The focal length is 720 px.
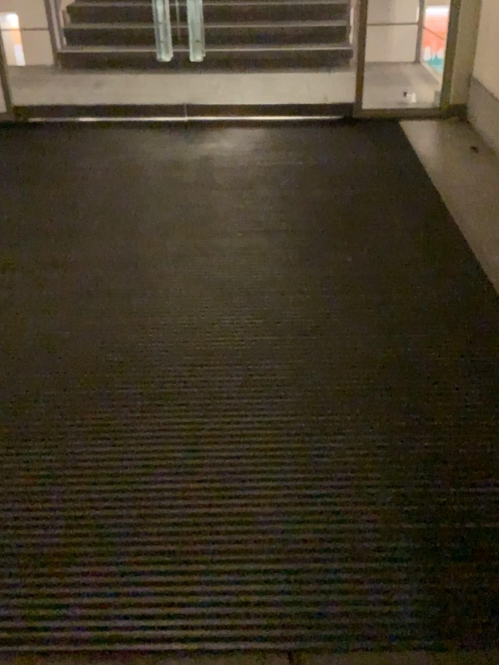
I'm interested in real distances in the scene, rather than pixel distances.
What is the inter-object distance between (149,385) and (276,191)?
1857mm

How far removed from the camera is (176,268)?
3.21m

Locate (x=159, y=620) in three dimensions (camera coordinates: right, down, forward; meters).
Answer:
(-0.20, 0.65, 1.66)

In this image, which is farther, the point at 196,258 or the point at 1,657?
the point at 196,258

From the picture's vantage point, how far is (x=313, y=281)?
10.0 feet

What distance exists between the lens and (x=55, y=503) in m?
2.00

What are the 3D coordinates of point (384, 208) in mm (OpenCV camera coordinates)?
(704, -651, 3715)

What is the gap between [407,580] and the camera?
173cm

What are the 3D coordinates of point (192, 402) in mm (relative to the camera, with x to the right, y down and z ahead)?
(-184, 227, 2364)

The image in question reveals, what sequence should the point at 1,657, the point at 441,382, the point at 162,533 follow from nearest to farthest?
the point at 1,657
the point at 162,533
the point at 441,382

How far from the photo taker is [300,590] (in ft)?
5.64

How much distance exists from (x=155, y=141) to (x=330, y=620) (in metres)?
3.83

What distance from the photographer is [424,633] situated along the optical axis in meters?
1.60

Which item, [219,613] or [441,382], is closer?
[219,613]

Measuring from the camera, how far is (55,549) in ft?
6.07

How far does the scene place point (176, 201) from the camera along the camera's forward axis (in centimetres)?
389

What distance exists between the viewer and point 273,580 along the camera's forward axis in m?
1.75

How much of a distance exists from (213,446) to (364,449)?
45 centimetres

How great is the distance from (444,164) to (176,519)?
3.13 metres

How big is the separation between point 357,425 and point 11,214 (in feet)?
7.87

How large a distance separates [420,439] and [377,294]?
0.91 metres

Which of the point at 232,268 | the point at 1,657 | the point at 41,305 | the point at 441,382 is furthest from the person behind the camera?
the point at 232,268
